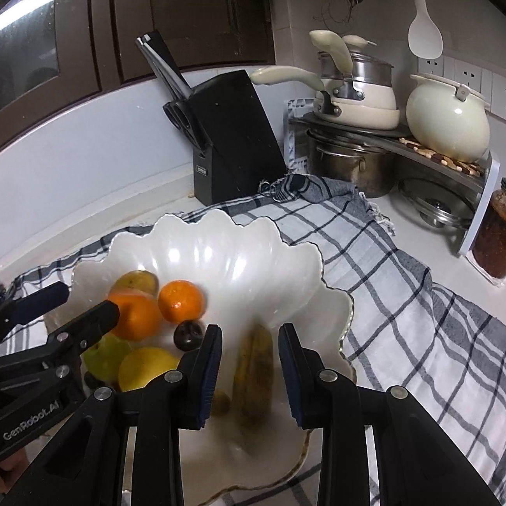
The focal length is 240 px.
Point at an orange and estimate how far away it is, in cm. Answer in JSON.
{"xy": [180, 299], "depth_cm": 21.9}
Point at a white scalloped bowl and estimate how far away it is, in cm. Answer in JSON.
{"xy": [249, 274], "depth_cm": 25.5}
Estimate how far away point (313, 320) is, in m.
0.19
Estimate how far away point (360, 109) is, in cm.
30.6
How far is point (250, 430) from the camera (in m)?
0.15
